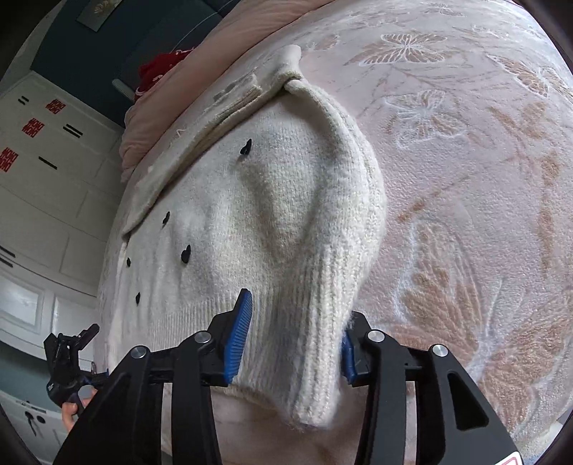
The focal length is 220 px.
true distance point (x=284, y=261) to the sweater at (x=271, y=200) (meters) ... 0.051
distance from camera to point (x=403, y=241) (meters) ... 0.108
point (x=306, y=269)/the sweater at (x=271, y=200) closer to camera ... point (x=306, y=269)
camera depth of point (x=360, y=88) (meters) ... 0.178
